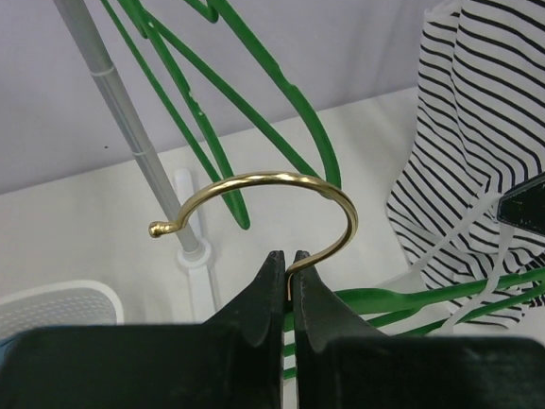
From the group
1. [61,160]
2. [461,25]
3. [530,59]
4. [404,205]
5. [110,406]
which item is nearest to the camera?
[110,406]

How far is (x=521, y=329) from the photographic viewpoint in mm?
491

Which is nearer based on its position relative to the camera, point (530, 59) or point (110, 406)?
point (110, 406)

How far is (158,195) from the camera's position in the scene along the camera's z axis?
45.5 cm

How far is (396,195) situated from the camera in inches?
24.62

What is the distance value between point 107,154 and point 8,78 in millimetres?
199

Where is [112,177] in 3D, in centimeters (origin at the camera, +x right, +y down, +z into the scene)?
(-31.3, -5.3, 73.7)

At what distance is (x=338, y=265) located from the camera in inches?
22.70

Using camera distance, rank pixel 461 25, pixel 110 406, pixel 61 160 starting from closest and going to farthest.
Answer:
pixel 110 406 → pixel 461 25 → pixel 61 160

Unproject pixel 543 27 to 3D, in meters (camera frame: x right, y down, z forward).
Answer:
(0.282, -0.184, 0.372)

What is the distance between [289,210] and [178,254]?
20.0 cm

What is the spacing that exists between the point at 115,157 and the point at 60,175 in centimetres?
11.4

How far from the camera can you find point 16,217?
2.303 ft

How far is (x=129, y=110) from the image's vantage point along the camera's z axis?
362 millimetres

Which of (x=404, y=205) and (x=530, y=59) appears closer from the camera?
(x=530, y=59)

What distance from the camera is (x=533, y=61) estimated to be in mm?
401

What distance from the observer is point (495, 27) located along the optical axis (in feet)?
1.412

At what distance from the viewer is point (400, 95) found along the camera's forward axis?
2.616 ft

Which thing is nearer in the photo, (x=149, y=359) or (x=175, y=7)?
(x=149, y=359)

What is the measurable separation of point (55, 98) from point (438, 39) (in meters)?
0.613

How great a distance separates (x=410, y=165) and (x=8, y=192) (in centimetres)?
77.3

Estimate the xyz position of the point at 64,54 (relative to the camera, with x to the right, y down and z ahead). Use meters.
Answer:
(-0.320, -0.232, 0.583)

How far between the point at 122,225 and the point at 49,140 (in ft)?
0.686
